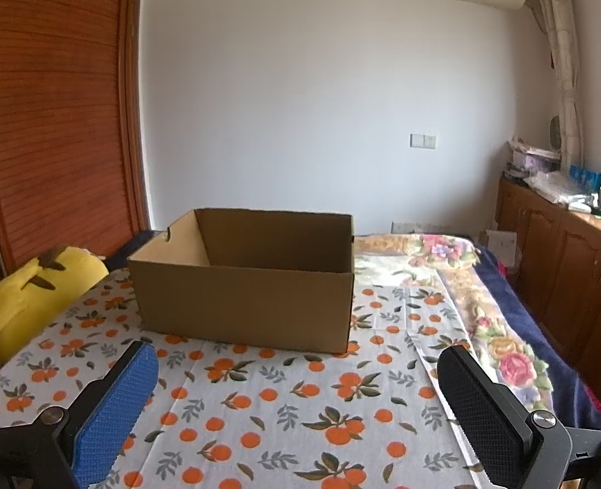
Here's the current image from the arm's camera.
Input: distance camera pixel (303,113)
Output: 204 centimetres
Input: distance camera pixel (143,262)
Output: 41 centimetres
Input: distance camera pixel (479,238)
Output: 211 centimetres
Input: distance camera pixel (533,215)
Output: 159 centimetres
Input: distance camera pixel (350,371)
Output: 40 centimetres
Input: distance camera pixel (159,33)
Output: 190 centimetres
